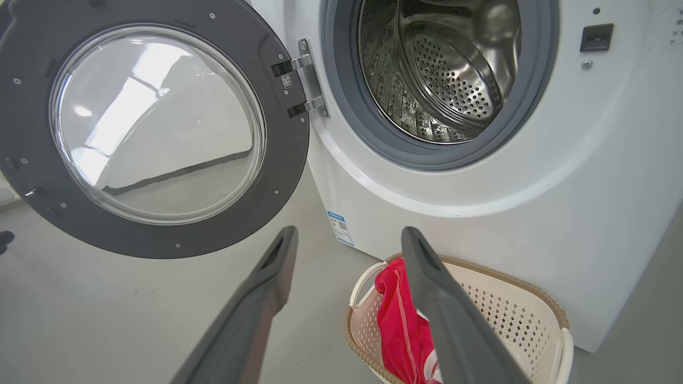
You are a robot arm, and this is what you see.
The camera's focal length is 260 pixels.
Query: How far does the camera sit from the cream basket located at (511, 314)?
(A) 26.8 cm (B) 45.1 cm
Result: (B) 45.1 cm
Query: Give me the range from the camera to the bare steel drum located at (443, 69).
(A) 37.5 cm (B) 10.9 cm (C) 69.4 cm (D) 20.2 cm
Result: (C) 69.4 cm
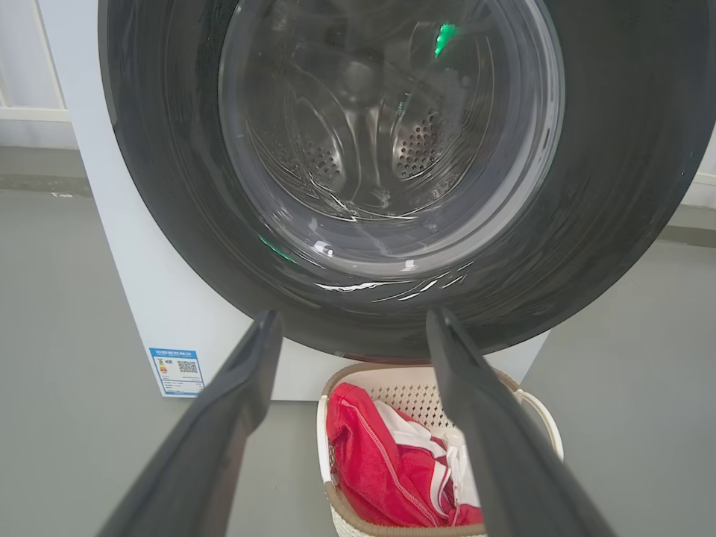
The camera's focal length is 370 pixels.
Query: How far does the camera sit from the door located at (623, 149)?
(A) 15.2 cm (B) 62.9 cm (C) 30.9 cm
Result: (C) 30.9 cm
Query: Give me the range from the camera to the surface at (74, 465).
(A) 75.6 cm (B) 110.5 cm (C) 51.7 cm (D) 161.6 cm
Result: (C) 51.7 cm
